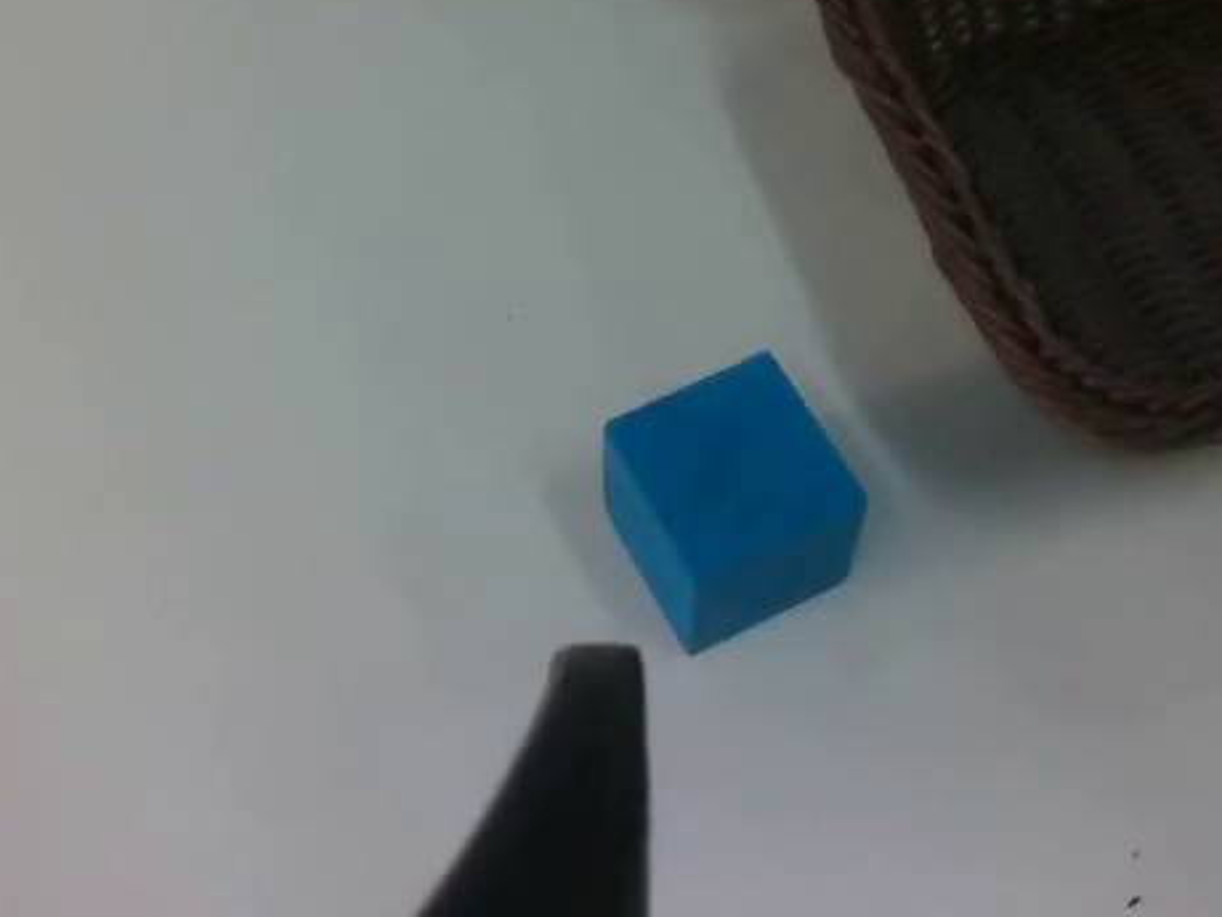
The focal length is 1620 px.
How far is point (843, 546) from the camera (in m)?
0.414
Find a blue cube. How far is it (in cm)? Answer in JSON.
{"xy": [734, 498], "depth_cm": 39.9}
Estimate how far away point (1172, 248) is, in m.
0.481
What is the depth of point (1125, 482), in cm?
45.5
